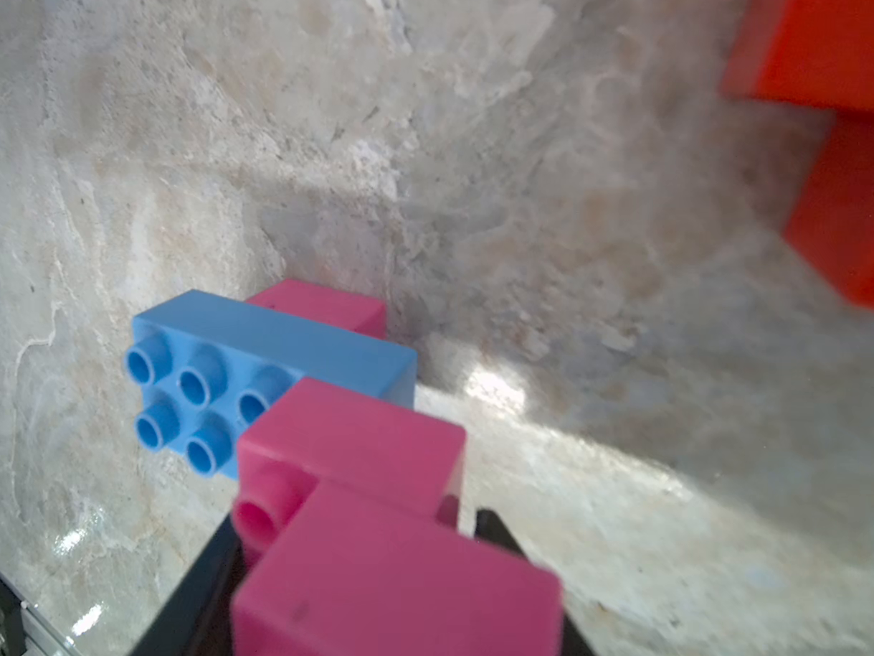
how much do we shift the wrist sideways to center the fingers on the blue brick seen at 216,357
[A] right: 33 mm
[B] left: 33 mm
B
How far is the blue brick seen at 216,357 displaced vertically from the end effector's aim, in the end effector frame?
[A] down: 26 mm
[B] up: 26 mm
B
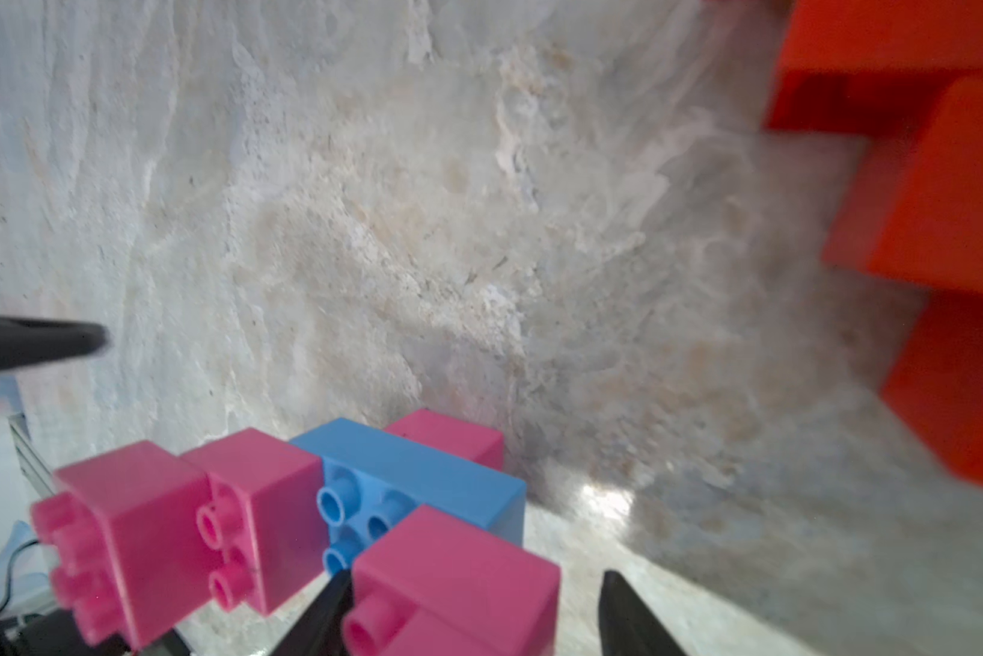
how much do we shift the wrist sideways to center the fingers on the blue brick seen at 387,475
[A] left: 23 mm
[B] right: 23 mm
A
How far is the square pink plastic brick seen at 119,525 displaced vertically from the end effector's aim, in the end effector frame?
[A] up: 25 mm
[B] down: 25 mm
A
